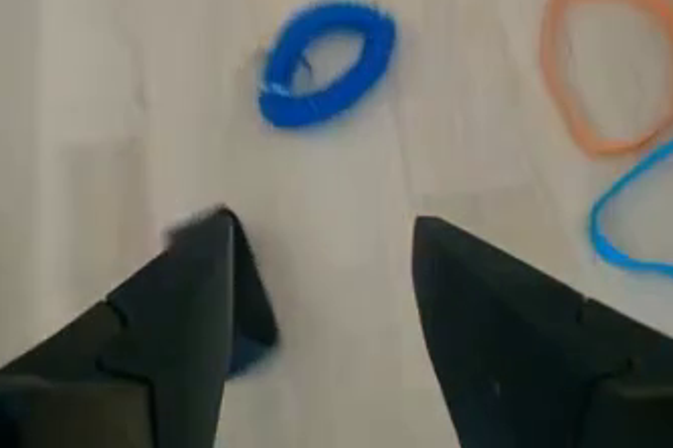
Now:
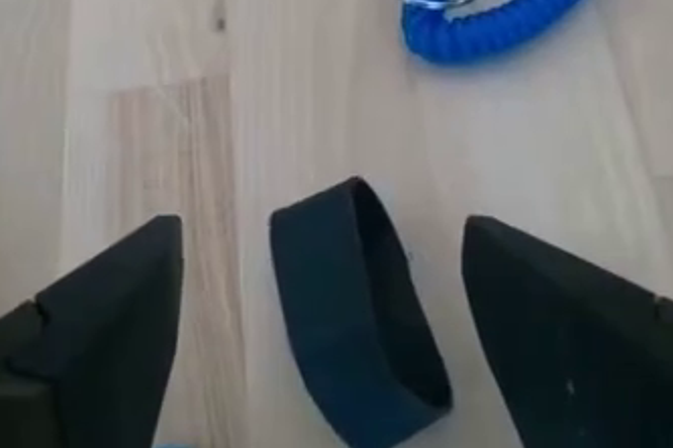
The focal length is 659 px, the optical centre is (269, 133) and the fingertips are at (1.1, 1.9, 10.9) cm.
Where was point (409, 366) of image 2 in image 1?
[252, 324]
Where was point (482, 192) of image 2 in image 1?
[307, 214]
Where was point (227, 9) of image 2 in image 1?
[145, 90]
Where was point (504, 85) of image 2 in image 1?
[325, 142]
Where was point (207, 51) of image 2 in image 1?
[132, 119]
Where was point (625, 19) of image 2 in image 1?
[405, 96]
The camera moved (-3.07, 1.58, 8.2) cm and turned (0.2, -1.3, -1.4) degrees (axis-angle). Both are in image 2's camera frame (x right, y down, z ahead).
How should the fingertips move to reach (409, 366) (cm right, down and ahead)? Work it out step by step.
Match in image 1: (252, 324)
Lens distortion: small
Corrected for the turn = (252, 324) rotated by (-0.2, 1.3, 1.4) degrees = (262, 326)
Disparity in x = 262 - 409 = -147 px
Pixels from centre = 262 - 269 = -7 px
Depth = (focal length * move right - pixels from centre * move ahead) / disparity = (659 * (-3.07) - (-7) * 8.2) / (-147) = (-2023.13 - (-57.4)) / (-147) = -1965.73 / (-147) = 13.4 cm
Right of the camera = (x - centre x) * depth / focal length = (409 - 269) * 13.4 / 659 = 2.8 cm
Down from the camera = (y - centre y) * depth / focal length = (366 - 133) * 13.4 / 659 = 4.7 cm
Offset = (right, down, depth) - fingertips = (2.8, 4.7, 13.4) - (1.1, 1.9, 10.9) = (1.7, 2.8, 2.5) cm
Would the fingertips close on that exact spot? no
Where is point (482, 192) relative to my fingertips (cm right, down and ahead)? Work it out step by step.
Match in image 1: (307, 214)
Lens distortion: small
Corrected for the turn = (307, 214) rotated by (-0.2, 1.3, 1.4) degrees = (320, 218)
Disparity in x = 320 - 482 = -162 px
Pixels from centre = 320 - 269 = 51 px
Depth = (focal length * move right - pixels from centre * move ahead) / disparity = (659 * (-3.07) - 51 * 8.2) / (-162) = (-2023.13 - 418.2) / (-162) = -2441.33 / (-162) = 15.1 cm
Right of the camera = (x - centre x) * depth / focal length = (482 - 269) * 15.1 / 659 = 4.9 cm
Down from the camera = (y - centre y) * depth / focal length = (192 - 133) * 15.1 / 659 = 1.4 cm
Offset = (right, down, depth) - fingertips = (4.9, 1.4, 15.1) - (1.1, 1.9, 10.9) = (3.8, -0.5, 4.2) cm
Would the fingertips close on that exact spot? no
